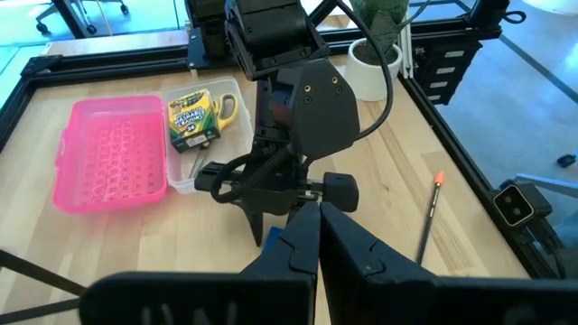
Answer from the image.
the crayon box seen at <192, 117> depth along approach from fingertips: 36.9 centimetres
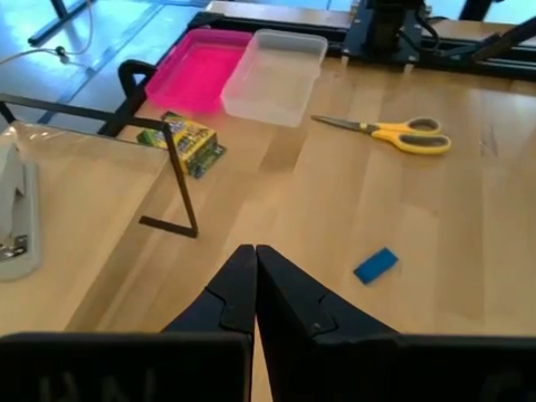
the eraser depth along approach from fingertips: 26.1 centimetres
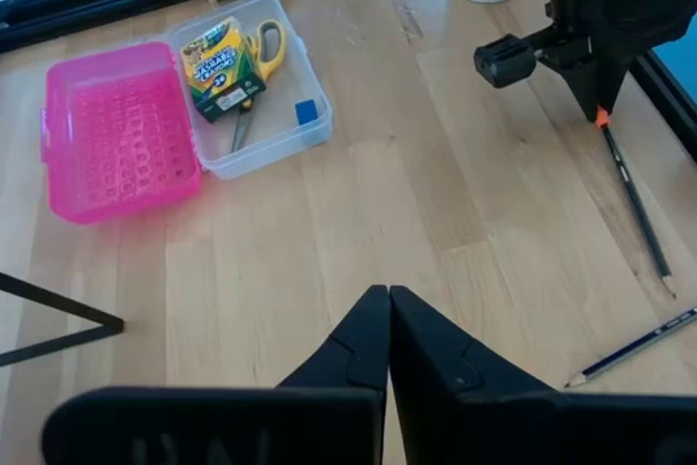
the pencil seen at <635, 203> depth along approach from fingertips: 23.8 centimetres
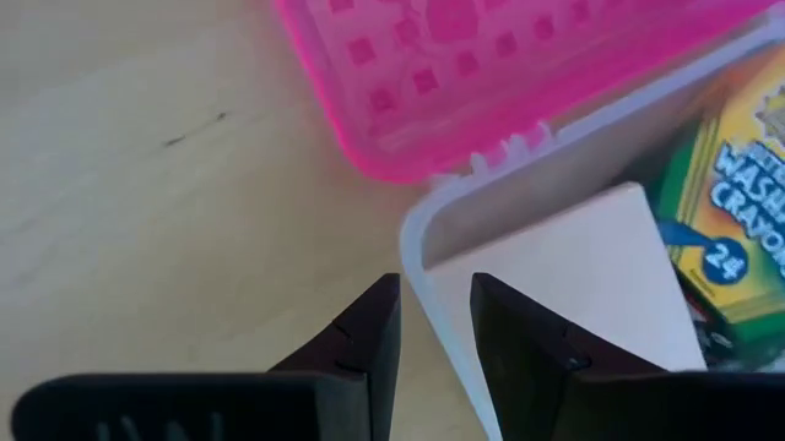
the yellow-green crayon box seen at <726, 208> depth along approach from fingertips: 3.1 centimetres
